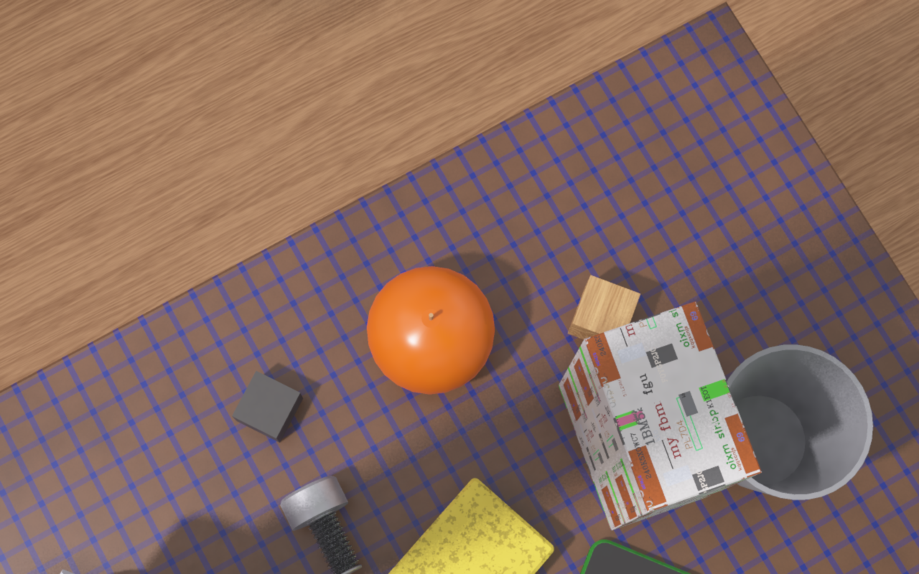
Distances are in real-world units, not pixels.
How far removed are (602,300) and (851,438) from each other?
0.172m

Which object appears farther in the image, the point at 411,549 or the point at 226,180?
the point at 226,180

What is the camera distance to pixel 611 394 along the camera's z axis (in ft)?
2.616

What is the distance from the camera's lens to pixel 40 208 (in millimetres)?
1953

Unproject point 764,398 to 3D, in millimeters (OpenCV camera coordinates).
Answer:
(195, 71, 960)

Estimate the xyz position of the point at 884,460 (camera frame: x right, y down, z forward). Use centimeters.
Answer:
(27.0, 11.1, 95.7)

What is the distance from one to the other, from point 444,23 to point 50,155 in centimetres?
54.9

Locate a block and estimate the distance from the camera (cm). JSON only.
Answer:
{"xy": [268, 406], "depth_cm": 93.2}

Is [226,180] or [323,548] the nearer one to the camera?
[323,548]

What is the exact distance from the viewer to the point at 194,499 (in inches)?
37.11

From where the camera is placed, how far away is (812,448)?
941 mm

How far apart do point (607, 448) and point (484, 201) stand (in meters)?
0.214

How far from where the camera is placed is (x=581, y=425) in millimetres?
922

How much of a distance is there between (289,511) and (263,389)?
0.078m

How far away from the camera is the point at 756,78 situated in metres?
1.012

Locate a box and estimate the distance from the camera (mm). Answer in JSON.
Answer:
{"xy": [655, 416], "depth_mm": 795}

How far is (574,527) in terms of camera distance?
0.944m

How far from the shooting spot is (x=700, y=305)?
3.205 ft

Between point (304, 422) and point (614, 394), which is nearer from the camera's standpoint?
point (614, 394)
